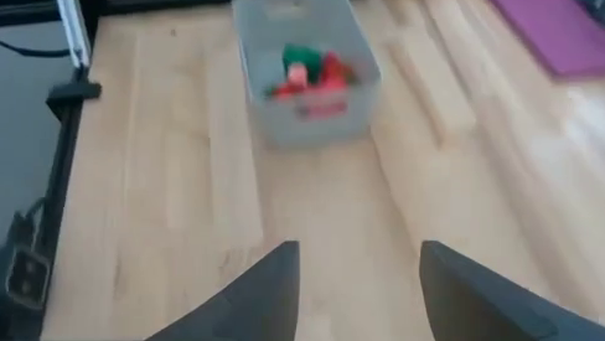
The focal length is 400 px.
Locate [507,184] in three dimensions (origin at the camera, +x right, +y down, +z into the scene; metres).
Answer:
(0.222, 0.015, 0.419)

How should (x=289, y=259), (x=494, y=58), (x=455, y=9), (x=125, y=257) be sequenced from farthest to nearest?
(x=455, y=9)
(x=494, y=58)
(x=125, y=257)
(x=289, y=259)

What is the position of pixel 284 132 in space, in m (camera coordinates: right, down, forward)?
(-0.018, -0.040, 0.430)

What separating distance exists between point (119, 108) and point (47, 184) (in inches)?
4.82

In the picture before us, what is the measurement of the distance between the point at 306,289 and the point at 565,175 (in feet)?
1.02

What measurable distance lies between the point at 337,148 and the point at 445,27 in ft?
0.93

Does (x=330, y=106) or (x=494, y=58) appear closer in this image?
(x=330, y=106)

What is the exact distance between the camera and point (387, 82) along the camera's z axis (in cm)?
52.2

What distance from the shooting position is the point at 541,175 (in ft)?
1.39

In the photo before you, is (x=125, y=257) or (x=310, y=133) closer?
(x=125, y=257)

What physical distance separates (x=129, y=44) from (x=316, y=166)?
34.5cm

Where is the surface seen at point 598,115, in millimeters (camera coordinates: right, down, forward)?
(366, -68, 472)

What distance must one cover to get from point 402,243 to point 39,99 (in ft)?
1.56

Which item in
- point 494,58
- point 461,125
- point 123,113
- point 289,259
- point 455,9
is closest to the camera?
point 289,259

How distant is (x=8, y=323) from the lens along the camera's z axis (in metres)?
0.34

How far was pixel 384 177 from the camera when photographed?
43.1 cm

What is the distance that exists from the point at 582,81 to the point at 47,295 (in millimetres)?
657

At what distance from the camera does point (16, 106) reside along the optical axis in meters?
0.52

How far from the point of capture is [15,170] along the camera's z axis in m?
0.46

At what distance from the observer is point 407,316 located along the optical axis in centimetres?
34.1

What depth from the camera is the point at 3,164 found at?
46.4 centimetres

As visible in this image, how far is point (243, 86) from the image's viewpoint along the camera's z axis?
0.53 m

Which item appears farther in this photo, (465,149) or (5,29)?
(5,29)
